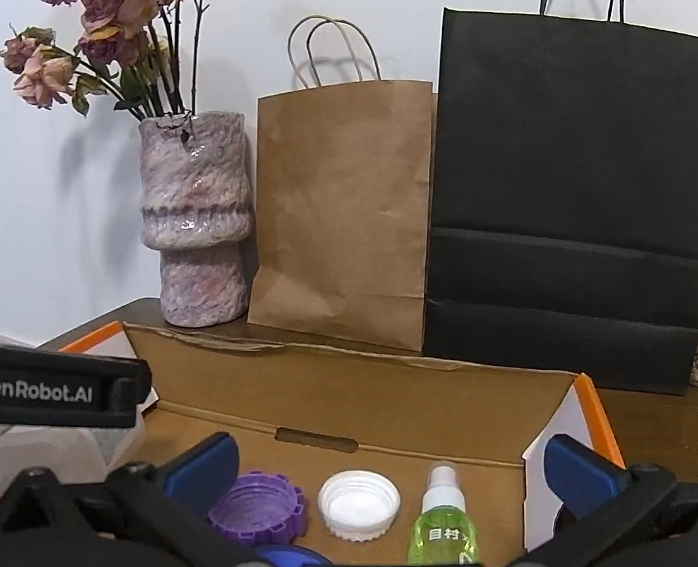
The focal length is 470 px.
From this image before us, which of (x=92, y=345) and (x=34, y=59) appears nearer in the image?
(x=92, y=345)

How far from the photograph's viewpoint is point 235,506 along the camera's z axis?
217 millimetres

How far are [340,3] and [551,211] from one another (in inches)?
13.80

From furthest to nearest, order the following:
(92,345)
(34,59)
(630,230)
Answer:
(34,59) → (630,230) → (92,345)

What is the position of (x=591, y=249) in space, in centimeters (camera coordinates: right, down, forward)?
(20.3, -3.2, 35.8)

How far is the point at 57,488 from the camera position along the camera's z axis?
0.071 metres

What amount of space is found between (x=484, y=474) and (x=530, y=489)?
0.038 m

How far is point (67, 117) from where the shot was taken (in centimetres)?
68.6

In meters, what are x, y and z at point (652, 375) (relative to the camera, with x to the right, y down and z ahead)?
(0.273, 0.078, 0.353)

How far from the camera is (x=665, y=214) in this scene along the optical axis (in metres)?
0.325

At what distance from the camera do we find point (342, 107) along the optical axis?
0.466 m

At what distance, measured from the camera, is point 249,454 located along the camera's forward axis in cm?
29.4

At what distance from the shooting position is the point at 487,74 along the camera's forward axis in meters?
0.362

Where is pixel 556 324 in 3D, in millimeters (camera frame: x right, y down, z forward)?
(181, 34, 381)

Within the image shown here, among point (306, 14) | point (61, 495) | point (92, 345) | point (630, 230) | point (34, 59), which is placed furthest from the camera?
point (306, 14)

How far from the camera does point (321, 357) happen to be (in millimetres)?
294

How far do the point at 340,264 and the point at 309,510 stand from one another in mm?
283

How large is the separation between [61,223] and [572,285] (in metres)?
0.820

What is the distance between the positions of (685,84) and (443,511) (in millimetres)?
378

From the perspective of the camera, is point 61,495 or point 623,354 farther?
point 623,354

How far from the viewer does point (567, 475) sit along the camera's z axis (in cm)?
10.9

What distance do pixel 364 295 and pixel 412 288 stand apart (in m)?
0.051

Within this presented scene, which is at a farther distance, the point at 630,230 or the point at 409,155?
the point at 409,155
